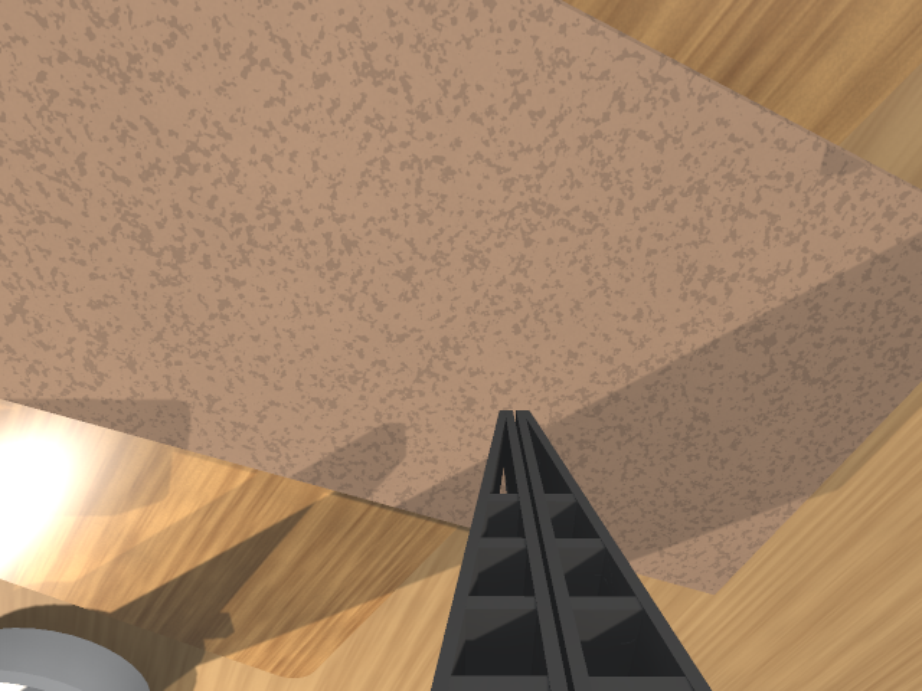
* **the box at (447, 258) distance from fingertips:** 45 millimetres
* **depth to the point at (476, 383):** 135 millimetres
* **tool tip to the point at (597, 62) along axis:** 32 millimetres
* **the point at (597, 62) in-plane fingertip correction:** Right 17 millimetres, up 68 millimetres
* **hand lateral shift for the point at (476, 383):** Left 7 millimetres
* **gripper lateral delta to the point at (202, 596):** Left 121 millimetres
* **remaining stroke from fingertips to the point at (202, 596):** 60 millimetres
